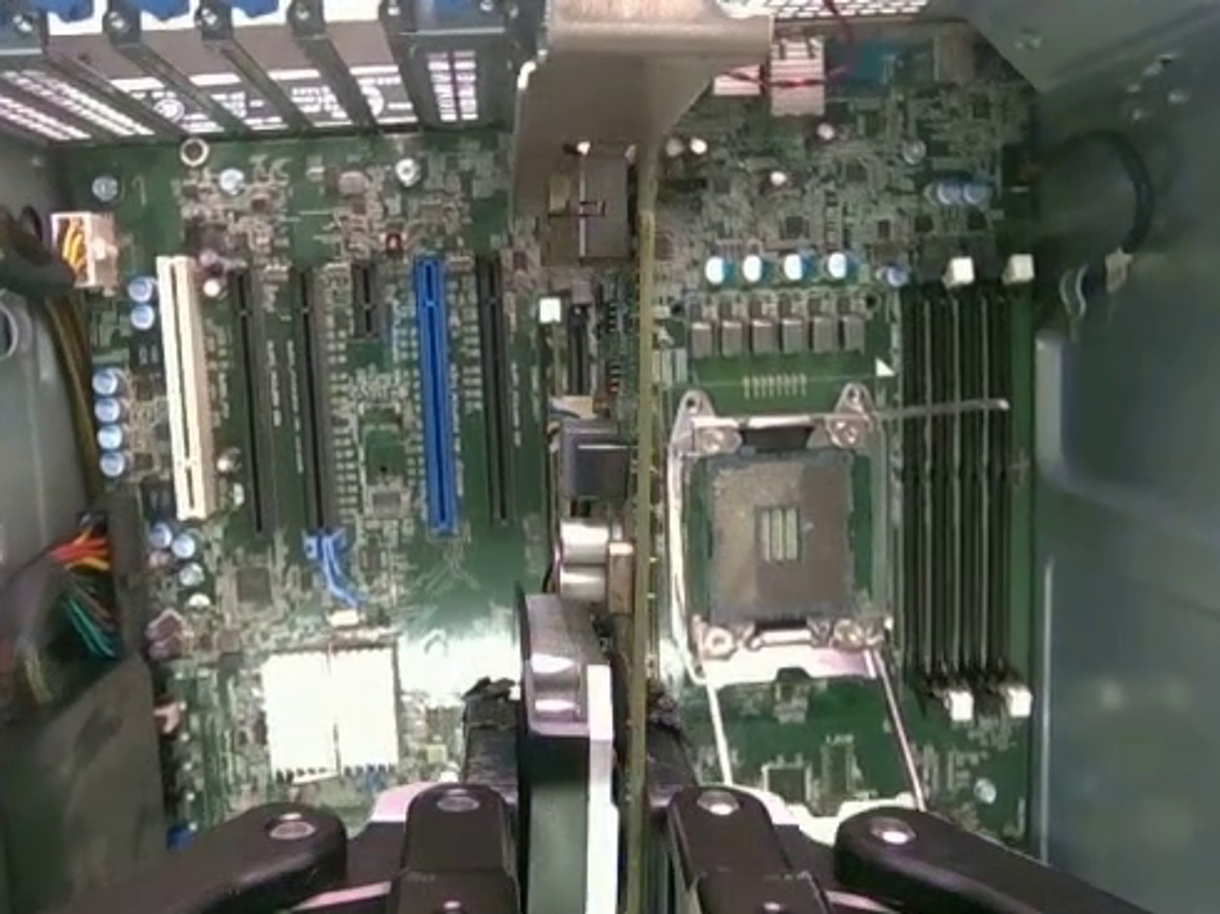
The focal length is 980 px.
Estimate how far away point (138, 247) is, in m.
0.32
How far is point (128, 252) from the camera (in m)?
0.32
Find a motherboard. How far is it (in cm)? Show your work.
Pixel: (352, 364)
Opposite edges: (99, 439), (1028, 434)
Apparent size = sqrt((1028 - 99)^2 + (439 - 434)^2) = 929 px
Physical size ≈ 31.6 cm
Distance from the camera = focal length * physical size / apparent size = 980 * 31.6 / 929 = 33.3 cm
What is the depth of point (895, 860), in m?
0.09
